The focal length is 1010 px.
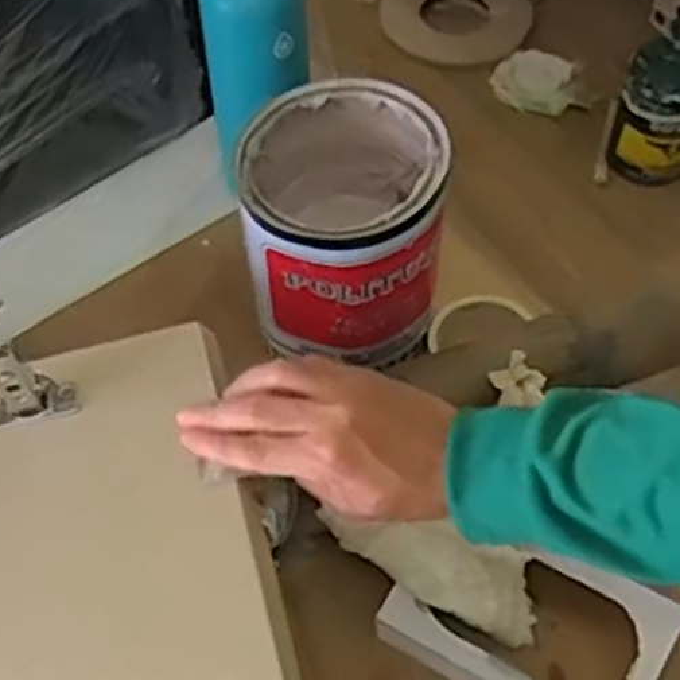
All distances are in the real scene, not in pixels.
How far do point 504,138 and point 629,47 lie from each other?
34.8 cm

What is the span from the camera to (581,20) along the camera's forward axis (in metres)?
2.305

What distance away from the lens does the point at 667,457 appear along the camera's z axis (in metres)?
0.499

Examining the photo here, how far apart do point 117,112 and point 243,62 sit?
6.14 inches

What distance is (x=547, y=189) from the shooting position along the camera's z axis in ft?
6.830

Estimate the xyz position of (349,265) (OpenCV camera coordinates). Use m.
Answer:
(0.007, -0.054, 0.760)

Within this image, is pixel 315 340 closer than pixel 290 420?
No

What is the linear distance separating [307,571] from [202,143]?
1.743 feet

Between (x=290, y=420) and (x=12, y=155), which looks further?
(x=12, y=155)

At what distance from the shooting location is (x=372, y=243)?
0.756 metres

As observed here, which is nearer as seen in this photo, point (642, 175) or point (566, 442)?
point (566, 442)

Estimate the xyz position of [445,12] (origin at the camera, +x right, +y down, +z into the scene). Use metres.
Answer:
(0.229, -0.719, 2.312)

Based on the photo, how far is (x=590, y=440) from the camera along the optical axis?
526 millimetres

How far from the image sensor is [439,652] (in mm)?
717

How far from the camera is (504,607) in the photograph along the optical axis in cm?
72.8

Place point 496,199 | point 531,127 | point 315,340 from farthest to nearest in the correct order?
point 531,127, point 496,199, point 315,340

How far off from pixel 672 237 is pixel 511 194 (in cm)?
31.2

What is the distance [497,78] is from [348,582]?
1.686 m

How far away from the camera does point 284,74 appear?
886mm

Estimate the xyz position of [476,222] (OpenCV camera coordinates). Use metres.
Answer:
(0.253, -0.217, 1.940)

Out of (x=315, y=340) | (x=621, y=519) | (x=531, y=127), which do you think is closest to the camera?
(x=621, y=519)

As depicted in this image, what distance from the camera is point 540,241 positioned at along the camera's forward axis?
1.962 metres

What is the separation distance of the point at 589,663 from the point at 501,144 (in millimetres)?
1553
